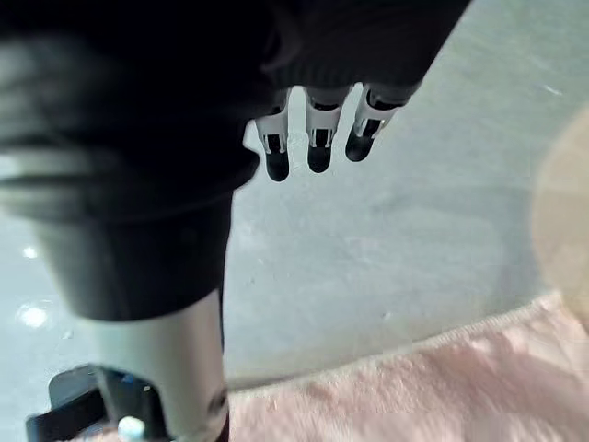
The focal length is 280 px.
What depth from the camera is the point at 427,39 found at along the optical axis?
70 mm

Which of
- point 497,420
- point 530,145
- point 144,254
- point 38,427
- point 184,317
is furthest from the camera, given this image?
point 530,145

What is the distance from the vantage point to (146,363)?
3.18 inches

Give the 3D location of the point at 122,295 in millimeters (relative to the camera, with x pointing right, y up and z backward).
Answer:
(-36, -14, -61)

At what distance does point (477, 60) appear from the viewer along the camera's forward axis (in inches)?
13.49

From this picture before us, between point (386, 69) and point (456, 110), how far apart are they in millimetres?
313

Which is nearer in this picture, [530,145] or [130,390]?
[130,390]

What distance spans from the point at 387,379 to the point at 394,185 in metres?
0.193

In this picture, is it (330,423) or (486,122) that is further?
(486,122)

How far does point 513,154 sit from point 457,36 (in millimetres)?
172

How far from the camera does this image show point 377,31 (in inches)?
2.53

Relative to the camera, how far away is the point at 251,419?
24.8 centimetres

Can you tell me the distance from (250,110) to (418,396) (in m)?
0.286

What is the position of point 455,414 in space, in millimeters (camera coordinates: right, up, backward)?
(148, -162, -245)

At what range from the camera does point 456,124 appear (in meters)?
0.319

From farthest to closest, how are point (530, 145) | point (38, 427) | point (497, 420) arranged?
point (530, 145) > point (497, 420) > point (38, 427)

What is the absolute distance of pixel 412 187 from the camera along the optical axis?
0.988ft

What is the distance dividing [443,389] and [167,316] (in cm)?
27.4

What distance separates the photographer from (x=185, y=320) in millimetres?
80

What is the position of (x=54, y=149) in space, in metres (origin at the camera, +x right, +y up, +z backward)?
(-0.037, 0.013, -0.044)

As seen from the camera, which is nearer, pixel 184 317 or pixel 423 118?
pixel 184 317

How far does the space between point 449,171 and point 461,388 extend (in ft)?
0.704

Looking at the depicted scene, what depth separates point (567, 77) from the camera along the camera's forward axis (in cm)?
33.5
